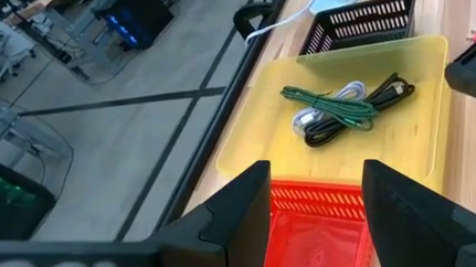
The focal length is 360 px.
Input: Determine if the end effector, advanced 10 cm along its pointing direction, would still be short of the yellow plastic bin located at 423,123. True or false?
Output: True
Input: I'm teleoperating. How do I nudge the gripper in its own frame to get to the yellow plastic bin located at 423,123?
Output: Right 6 in; down 4 in; forward 11 in
